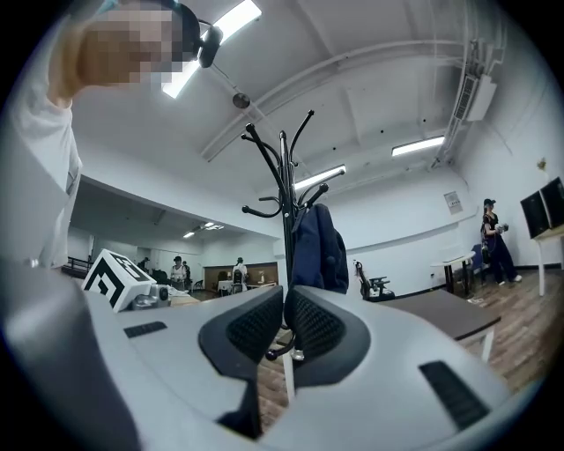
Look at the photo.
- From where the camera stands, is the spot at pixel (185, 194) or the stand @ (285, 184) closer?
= stand @ (285, 184)
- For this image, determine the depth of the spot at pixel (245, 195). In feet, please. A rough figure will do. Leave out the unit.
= 11
